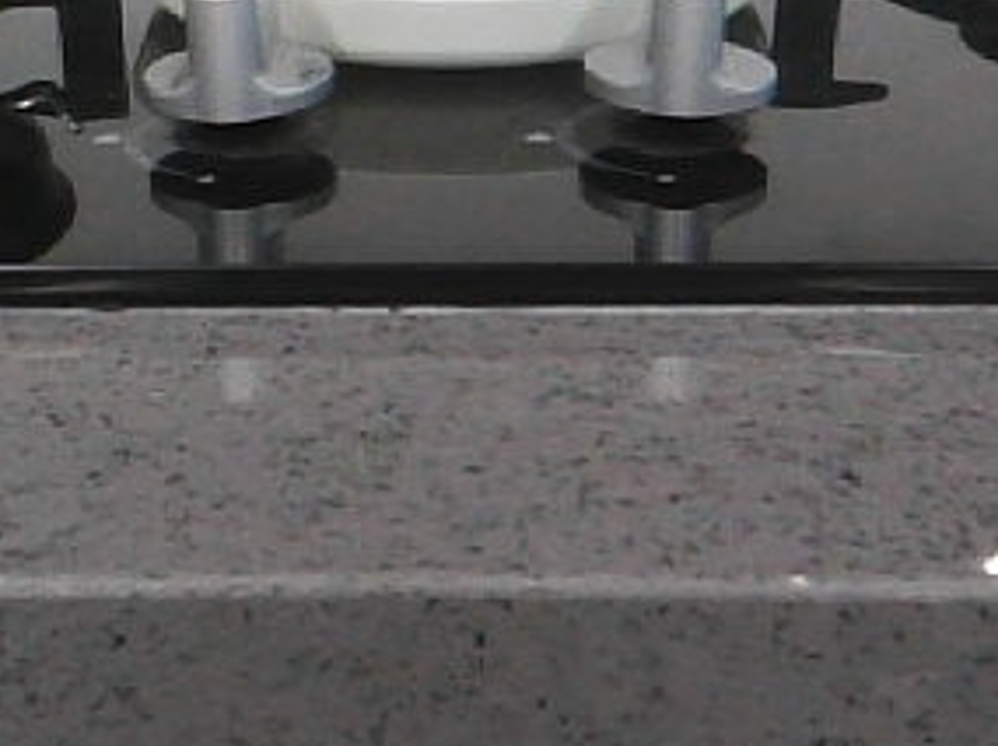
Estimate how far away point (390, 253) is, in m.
0.869
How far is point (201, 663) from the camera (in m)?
0.238
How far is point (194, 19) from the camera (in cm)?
34.7
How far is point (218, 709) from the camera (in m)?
0.240
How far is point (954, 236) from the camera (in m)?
0.849
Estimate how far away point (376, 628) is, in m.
0.235
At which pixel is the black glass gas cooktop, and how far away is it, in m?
(239, 173), 0.360 m
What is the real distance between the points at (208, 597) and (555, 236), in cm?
63.8
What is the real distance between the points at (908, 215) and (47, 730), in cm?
67.7
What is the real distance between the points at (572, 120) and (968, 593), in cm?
20.1
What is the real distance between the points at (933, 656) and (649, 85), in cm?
15.0
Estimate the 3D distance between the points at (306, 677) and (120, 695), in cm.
2.6
